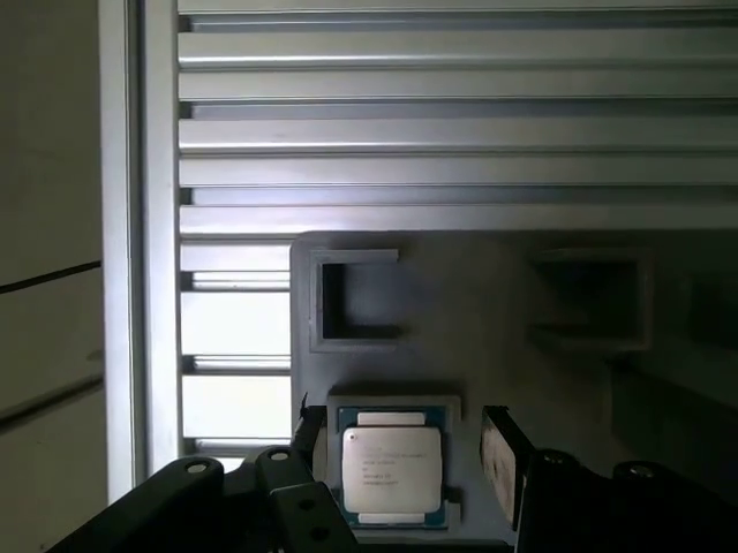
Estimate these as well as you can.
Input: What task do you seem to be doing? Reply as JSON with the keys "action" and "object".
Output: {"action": "pick up or place", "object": "CPU in a grey holder"}
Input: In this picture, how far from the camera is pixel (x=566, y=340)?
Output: approx. 0.173 metres
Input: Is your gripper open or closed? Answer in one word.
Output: Open
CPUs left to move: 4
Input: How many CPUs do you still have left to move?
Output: 4 CPUs
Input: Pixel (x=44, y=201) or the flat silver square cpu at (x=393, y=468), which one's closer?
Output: the flat silver square cpu at (x=393, y=468)
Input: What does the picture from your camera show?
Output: A black two-fingered gripper is positioned around a silver square CPU sitting in a dark grey holder with other recesses, on a slotted metal surface.
